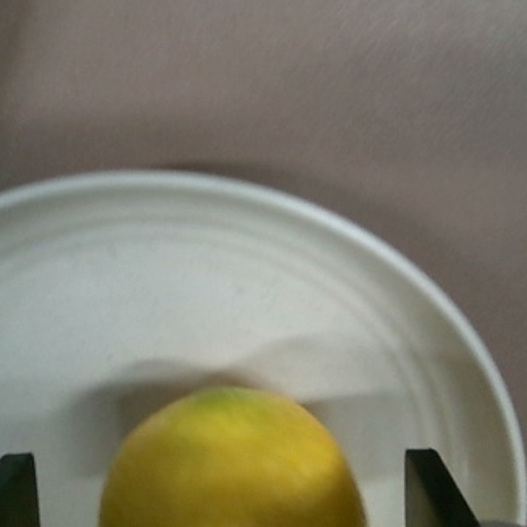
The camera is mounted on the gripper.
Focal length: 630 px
Input: The gripper tips — how far from the lemon? Tell me briefly.
Output: That's about 3.7 cm.
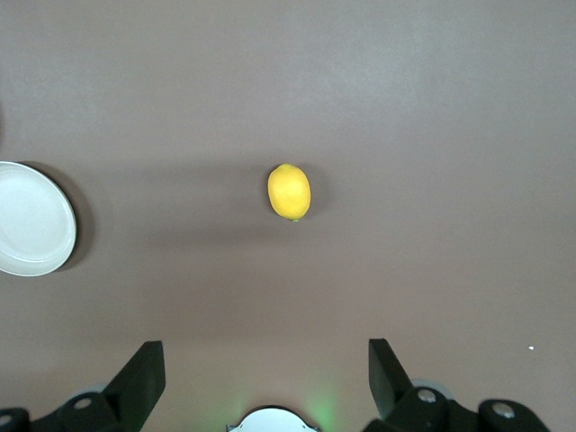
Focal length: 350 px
Input: The gripper tips — how far from the lemon? Tell me briefly.
Output: That's about 36.0 cm.
